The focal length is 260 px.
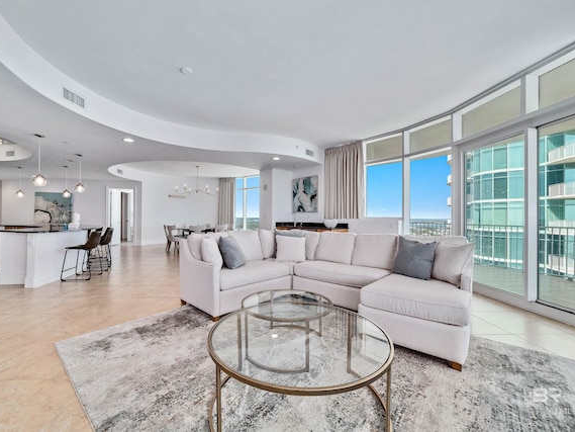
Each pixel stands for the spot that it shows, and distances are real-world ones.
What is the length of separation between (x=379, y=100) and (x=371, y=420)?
395 cm

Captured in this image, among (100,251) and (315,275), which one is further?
(100,251)

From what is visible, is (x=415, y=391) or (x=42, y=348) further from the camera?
(x=42, y=348)

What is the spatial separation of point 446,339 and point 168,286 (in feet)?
11.9

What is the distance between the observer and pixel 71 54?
265 cm

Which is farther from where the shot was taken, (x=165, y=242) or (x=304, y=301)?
(x=165, y=242)

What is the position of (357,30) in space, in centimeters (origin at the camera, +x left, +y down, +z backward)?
(-64, -172, -249)

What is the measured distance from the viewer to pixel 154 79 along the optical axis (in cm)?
320

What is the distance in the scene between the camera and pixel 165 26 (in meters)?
2.35

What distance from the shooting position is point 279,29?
2.44 metres

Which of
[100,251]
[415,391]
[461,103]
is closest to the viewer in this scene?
[415,391]

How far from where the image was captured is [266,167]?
23.6 feet

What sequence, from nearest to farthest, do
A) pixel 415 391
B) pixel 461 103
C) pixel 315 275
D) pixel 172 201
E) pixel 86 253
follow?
1. pixel 415 391
2. pixel 315 275
3. pixel 461 103
4. pixel 86 253
5. pixel 172 201

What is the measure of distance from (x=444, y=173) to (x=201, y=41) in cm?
469

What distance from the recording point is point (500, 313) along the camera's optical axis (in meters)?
3.16

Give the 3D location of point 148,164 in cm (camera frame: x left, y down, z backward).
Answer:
(430, -158, -796)

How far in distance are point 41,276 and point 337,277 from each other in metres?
4.58

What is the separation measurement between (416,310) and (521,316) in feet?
6.16

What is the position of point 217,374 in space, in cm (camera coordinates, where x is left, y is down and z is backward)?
(33, 75, -123)

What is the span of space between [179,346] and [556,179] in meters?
4.41

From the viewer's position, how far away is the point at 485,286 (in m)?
3.85

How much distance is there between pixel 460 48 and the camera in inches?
110

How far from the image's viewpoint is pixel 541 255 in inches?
130
